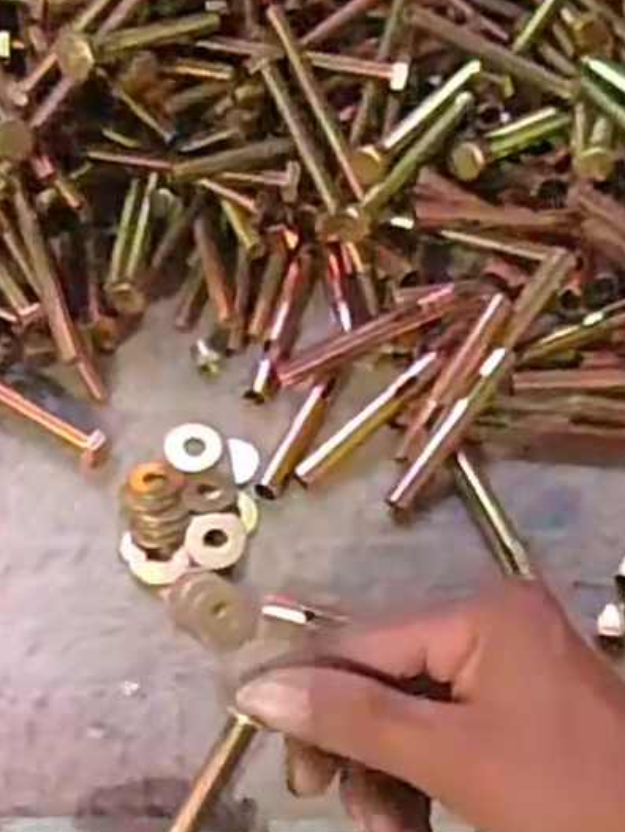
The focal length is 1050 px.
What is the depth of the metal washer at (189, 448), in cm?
46.0
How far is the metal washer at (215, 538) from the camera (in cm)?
43.0
